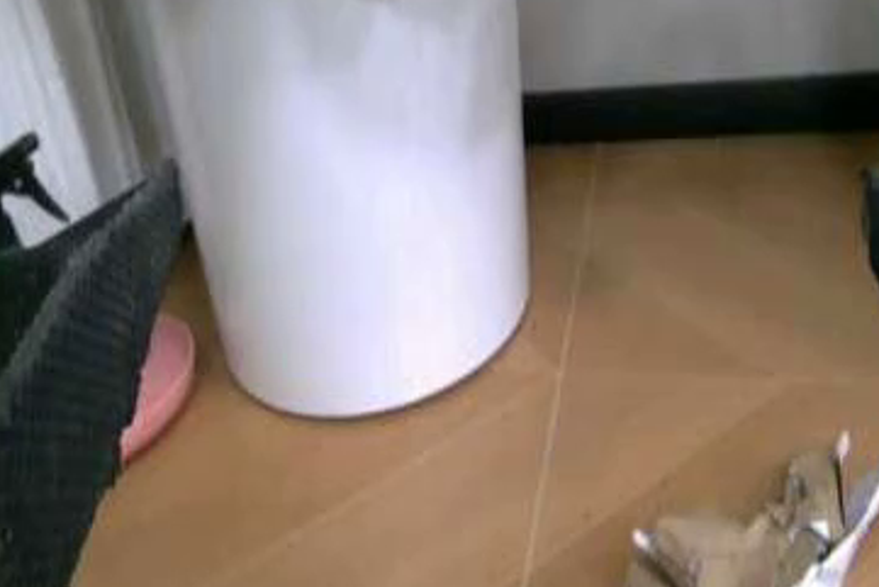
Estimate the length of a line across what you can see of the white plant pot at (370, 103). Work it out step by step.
True span ≈ 32.7 cm
Edge pixels: (174, 140), (516, 76)
Span in pixels = √((516 − 174)² + (140 − 76)²) = 348 px
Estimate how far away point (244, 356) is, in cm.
78.8
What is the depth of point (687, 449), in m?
0.661
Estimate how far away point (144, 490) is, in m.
0.731
